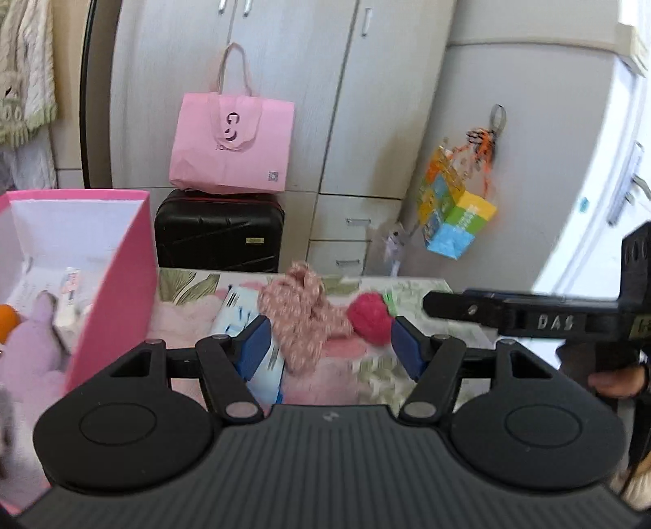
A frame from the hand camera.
The point at [432, 63] is at a depth of 0.857 m.
As the crow flies, the point at [432, 63] to the pink box at [118, 285] is 1.081 m.
Comparing how far the pink box at [118, 285] and the point at [393, 245] are from the camera, the nearer is the pink box at [118, 285].
The point at [328, 392] has a depth from the camera of 0.246 m.
The distance between the lens and the point at [370, 260] is 1.229 m.
The distance from the camera to the point at [441, 162] is 0.790 m.
Checking the point at [410, 81] against the point at [460, 333], the one with less depth is the point at [460, 333].
